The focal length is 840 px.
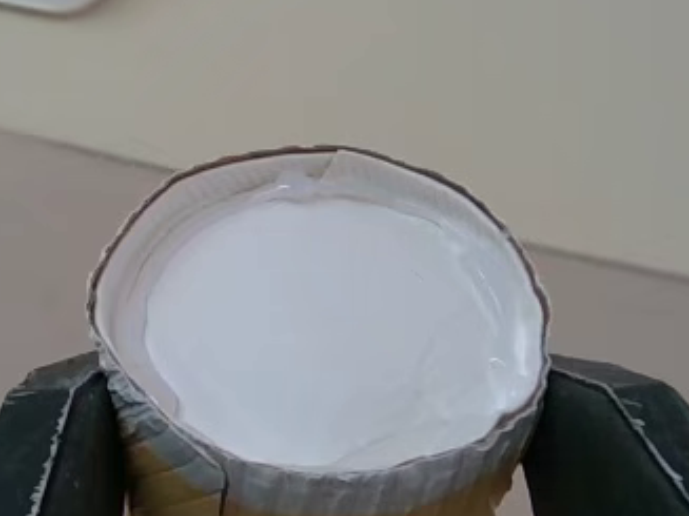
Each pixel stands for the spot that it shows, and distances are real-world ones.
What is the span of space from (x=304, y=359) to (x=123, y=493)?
0.026m

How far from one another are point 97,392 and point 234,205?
35mm

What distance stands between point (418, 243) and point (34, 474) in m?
0.058

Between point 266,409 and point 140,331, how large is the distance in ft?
0.060

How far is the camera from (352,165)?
0.115 metres

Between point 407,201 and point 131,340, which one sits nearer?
point 131,340

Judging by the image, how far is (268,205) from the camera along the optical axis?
0.110 meters

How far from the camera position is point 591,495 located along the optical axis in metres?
0.083

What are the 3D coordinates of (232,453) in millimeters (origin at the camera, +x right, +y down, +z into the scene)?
(-10, 18, 77)

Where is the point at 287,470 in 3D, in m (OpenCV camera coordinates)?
(-0.005, 0.020, 0.076)

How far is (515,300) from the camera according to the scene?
0.101 meters

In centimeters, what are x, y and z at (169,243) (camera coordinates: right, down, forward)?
(-2.2, -0.2, 10.3)

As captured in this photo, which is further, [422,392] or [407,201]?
[407,201]

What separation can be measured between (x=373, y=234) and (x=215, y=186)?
22 mm

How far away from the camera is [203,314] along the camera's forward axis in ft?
0.307

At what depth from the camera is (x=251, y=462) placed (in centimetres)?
7.6

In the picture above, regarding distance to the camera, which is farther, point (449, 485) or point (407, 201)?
point (407, 201)

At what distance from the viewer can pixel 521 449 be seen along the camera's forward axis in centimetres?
9.3

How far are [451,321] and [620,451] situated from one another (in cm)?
2.6

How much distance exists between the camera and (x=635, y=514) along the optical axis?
7.3 centimetres

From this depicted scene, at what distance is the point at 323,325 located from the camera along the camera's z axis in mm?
94
